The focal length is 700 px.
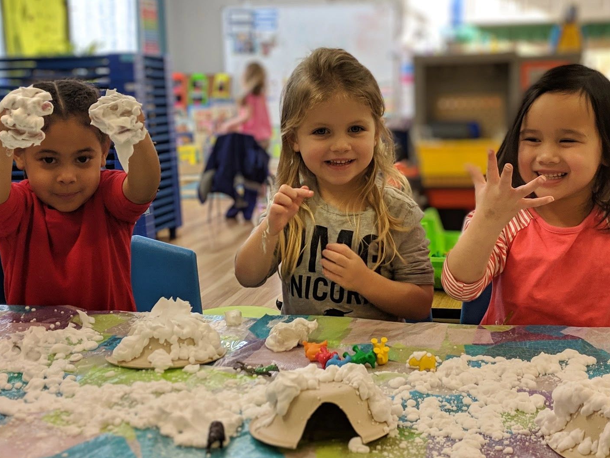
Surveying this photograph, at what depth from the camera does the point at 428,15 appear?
6.10 meters

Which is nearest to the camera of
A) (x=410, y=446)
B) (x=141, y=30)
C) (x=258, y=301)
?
(x=410, y=446)

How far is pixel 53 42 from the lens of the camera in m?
4.87

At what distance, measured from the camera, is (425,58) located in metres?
2.91

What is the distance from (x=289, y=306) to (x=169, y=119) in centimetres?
174

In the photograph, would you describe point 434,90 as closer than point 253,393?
No

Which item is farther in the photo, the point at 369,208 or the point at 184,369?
the point at 369,208

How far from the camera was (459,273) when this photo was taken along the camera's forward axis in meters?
0.93

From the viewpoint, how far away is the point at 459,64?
292cm

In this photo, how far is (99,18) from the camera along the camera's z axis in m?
5.35

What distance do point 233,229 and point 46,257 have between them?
2.00 feet

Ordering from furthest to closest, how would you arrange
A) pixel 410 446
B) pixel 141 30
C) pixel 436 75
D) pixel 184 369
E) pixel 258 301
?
pixel 141 30 > pixel 436 75 > pixel 258 301 > pixel 184 369 > pixel 410 446

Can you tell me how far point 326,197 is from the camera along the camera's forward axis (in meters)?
1.15

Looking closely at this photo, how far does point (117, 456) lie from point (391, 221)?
620 millimetres

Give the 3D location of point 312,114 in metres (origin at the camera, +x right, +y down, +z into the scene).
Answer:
(0.01, -0.17, 1.05)

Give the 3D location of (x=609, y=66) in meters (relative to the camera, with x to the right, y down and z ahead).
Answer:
(2.64, -1.41, 5.98)

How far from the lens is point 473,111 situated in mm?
3007

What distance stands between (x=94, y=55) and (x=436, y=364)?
81.2 inches

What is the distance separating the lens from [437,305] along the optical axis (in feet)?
4.16

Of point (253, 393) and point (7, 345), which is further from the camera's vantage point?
point (7, 345)

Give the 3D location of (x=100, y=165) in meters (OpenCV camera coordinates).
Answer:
(-0.32, -0.10, 1.10)

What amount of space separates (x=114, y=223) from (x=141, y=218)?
4cm

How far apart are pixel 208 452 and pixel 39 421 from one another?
0.19m
